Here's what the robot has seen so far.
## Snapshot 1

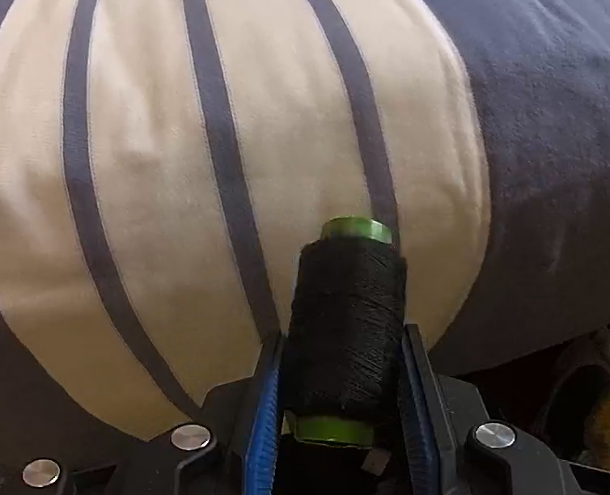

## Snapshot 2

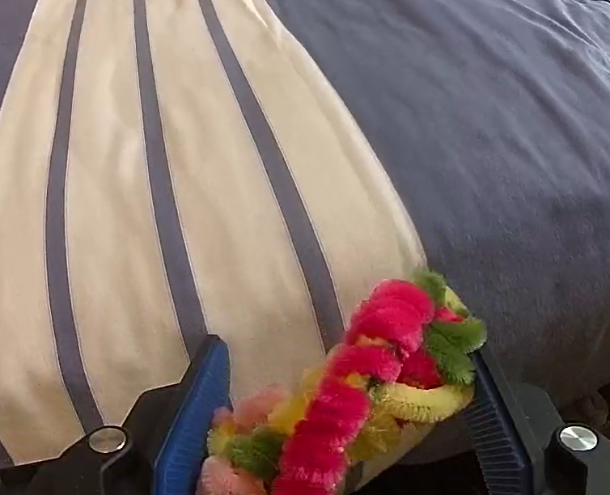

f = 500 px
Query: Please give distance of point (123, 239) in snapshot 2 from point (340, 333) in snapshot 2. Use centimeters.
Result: The distance separating point (123, 239) in snapshot 2 and point (340, 333) in snapshot 2 is roughly 10 cm.
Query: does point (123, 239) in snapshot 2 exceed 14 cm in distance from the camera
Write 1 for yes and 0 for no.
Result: 1
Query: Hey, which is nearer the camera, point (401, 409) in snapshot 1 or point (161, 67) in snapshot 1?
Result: Of point (401, 409) in snapshot 1 and point (161, 67) in snapshot 1, nearest the camera position is point (401, 409) in snapshot 1.
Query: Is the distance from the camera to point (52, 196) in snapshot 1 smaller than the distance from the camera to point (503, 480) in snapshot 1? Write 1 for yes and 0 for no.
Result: 0
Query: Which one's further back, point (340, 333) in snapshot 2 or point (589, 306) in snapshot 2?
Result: As for point (340, 333) in snapshot 2 and point (589, 306) in snapshot 2, the farther away is point (589, 306) in snapshot 2.
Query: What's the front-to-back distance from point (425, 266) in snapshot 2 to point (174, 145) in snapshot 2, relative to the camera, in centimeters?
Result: The extra depth of point (174, 145) in snapshot 2 over point (425, 266) in snapshot 2 is 3 cm.
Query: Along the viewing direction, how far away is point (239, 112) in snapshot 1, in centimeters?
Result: The depth of point (239, 112) in snapshot 1 is 17 cm.
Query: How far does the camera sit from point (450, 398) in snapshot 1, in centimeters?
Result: The distance between the camera and point (450, 398) in snapshot 1 comes out to 9 cm.
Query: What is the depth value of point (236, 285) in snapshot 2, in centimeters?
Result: Point (236, 285) in snapshot 2 lies at roughly 19 cm from the camera.
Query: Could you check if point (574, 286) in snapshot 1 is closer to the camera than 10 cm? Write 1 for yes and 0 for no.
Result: 0
